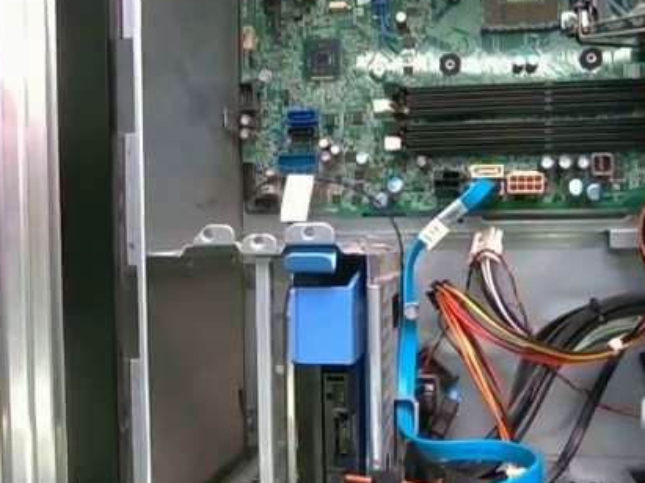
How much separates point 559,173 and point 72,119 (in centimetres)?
23.4

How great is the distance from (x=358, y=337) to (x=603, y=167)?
182 millimetres

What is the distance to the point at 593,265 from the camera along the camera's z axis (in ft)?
1.082

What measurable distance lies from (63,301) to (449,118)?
21.4 centimetres

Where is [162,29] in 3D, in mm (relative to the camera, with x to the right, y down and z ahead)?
(-70, -94, 285)

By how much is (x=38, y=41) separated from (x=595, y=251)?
367mm

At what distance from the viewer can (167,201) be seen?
0.287m

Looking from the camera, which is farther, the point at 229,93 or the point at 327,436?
the point at 229,93

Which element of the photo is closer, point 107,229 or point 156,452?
point 107,229

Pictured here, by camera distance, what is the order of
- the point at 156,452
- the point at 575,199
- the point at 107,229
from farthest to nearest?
the point at 575,199, the point at 156,452, the point at 107,229

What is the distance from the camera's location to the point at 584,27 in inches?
12.47

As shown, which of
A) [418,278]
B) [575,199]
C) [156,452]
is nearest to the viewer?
[156,452]

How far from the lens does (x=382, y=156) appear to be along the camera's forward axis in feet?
1.133

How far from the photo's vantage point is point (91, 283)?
0.699ft

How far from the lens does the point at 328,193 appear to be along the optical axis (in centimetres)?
35.3

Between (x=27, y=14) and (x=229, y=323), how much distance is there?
243 mm

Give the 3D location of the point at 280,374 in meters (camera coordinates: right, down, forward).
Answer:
(-0.015, 0.047, 0.223)

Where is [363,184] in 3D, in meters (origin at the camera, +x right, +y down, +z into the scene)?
(0.023, -0.032, 0.348)

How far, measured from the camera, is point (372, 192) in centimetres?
34.7

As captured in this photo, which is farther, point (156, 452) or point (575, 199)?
point (575, 199)

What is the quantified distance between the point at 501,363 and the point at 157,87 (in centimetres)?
22.4

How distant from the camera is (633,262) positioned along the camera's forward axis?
32.5 cm

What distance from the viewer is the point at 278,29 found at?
353mm
